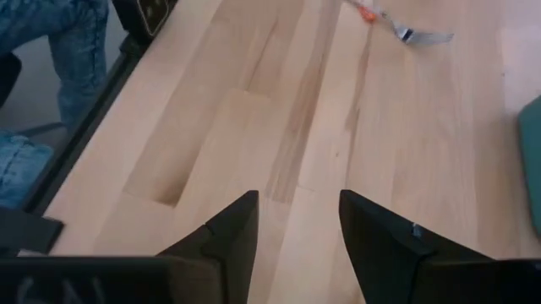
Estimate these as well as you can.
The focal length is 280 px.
(1) Should the TCP slide left or right to align with the orange plastic handle seen at x=368, y=16?
Solution: Right!
(2) Tell me how much farther the gripper must advance to line up with the orange plastic handle seen at x=368, y=16.
Solution: The orange plastic handle seen at x=368, y=16: 30.4 centimetres.
